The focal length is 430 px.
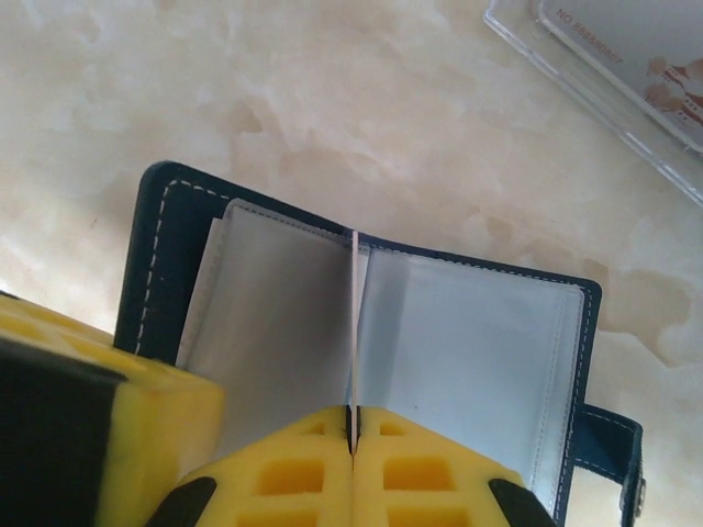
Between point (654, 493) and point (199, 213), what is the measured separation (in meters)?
0.171

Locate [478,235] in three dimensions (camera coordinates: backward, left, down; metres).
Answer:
(-0.150, -0.044, -0.011)

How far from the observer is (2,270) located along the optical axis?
153mm

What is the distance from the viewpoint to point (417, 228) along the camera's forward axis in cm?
15.0

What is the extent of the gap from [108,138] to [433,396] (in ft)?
0.468

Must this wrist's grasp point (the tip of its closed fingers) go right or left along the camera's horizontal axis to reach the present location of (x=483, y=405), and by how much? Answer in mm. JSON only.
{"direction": "right", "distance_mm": 40}

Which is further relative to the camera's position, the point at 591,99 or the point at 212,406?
the point at 591,99

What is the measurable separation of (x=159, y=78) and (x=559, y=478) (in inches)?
7.55

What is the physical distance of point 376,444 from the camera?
2.88 inches

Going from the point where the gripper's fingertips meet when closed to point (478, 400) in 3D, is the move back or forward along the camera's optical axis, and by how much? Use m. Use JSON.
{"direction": "forward", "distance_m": 0.040}

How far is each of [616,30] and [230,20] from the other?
130 mm

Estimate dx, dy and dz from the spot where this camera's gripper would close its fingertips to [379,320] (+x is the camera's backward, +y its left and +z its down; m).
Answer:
(-0.038, -0.008, -0.020)

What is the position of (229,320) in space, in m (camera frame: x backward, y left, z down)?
(-0.085, 0.024, 0.010)

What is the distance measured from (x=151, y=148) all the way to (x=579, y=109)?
0.498 feet

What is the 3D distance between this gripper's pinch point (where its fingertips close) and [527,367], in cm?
6.8

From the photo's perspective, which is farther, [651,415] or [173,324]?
[651,415]

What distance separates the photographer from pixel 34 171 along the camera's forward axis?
15.4 cm

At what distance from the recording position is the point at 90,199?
0.153 metres

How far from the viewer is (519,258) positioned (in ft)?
0.488

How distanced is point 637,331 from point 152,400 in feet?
0.514

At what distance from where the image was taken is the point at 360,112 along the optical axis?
0.498 ft

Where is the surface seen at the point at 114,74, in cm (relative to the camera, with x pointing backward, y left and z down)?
(-15.4, 8.5, -7.0)

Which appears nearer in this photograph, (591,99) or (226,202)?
(226,202)

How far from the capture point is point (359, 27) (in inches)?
6.01

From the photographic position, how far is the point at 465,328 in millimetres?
133
